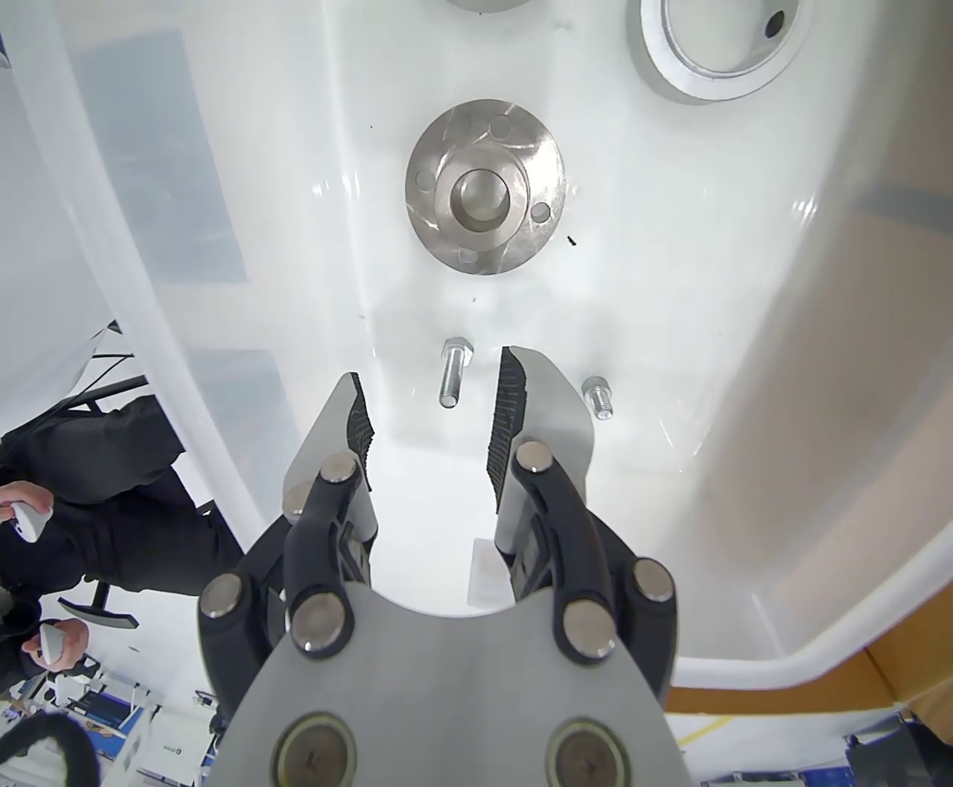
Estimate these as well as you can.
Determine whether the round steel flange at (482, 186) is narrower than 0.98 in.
no
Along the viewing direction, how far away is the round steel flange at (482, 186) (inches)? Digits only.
4.4
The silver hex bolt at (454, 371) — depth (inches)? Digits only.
6.3
